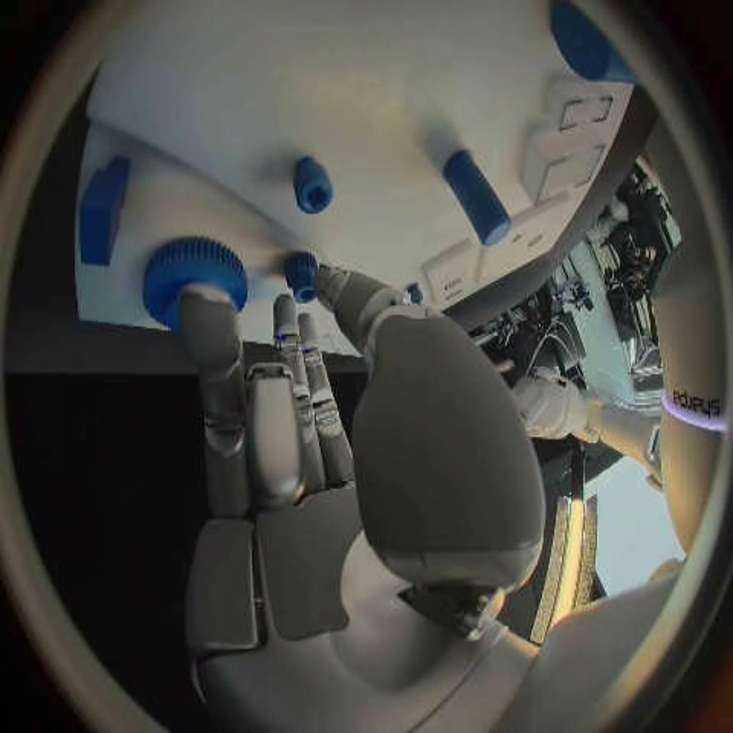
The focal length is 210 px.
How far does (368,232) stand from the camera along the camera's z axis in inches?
4.54

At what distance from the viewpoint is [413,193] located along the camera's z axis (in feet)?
0.31

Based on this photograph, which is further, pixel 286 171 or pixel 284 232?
pixel 284 232

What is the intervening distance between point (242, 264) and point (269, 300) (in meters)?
0.04

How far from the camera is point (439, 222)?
0.406 feet

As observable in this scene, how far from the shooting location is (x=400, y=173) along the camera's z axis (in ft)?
0.27

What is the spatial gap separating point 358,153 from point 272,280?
88 millimetres

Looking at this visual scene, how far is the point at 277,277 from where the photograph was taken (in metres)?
0.13

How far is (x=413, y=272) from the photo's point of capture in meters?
0.18

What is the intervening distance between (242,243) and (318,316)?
0.360 ft

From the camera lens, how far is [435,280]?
0.20m

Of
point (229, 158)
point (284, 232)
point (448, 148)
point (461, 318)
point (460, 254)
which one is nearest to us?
point (229, 158)

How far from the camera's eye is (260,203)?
0.232 ft

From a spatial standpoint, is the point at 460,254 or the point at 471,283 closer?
the point at 460,254

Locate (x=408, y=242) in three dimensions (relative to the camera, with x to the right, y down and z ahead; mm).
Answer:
(35, -72, 136)

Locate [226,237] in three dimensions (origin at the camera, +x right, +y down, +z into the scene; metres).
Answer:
(-0.068, -0.052, 0.084)

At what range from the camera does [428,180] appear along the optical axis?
8.8 cm

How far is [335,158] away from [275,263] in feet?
0.22

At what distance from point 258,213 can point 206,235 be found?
2.8 cm

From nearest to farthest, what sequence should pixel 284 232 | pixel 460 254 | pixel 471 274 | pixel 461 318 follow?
pixel 284 232 → pixel 460 254 → pixel 471 274 → pixel 461 318

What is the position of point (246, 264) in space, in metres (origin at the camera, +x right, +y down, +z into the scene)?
(-0.068, -0.048, 0.106)

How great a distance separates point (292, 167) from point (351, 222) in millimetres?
45
